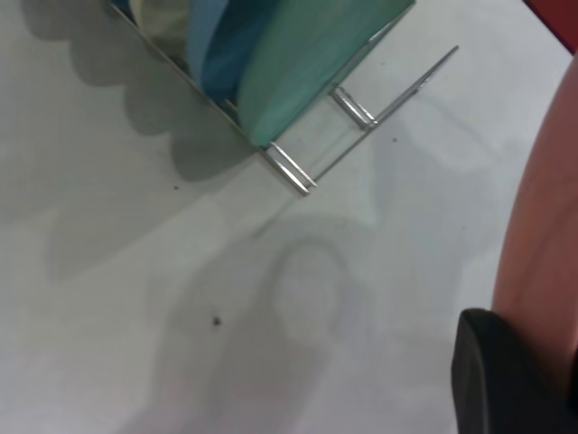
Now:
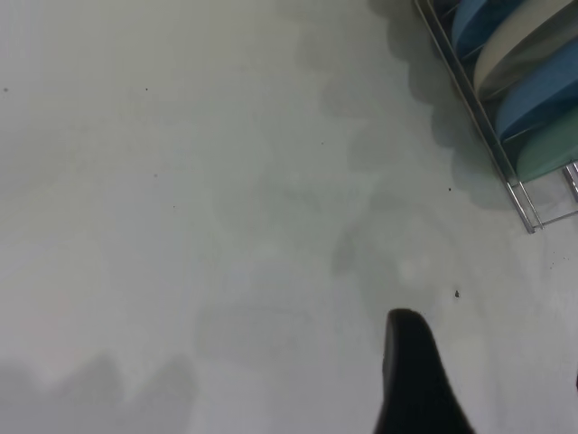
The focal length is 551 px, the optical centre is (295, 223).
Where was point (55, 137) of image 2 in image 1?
out of view
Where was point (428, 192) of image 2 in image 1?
[142, 204]
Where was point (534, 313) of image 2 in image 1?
[333, 293]
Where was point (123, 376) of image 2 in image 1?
out of view
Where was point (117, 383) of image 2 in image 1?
out of view
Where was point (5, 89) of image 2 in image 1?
out of view
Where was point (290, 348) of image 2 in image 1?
out of view
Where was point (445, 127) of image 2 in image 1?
[149, 107]
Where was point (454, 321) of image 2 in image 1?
[222, 359]
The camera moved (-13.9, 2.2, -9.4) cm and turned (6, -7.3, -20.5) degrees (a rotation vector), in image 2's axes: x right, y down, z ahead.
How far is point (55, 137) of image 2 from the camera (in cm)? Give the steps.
In image 1: out of view, so can't triangulate
Depth ≈ 27.7 cm
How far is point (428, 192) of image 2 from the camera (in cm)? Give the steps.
In image 1: (142, 204)
Lens distortion: small
Corrected for the turn = (142, 204) rotated by (-6, 7.3, 20.5) degrees = (220, 222)
Shift in x = 220 - 428 = -208 px
Pixels from centre = 220 - 295 = -75 px
Depth = (focal length · move right - pixels from centre · move ahead) / shift = (551 · (-13.9) - (-75) · (-9.4)) / (-208) = (-7658.9 - 705) / (-208) = -8363.9 / (-208) = 40.2 cm
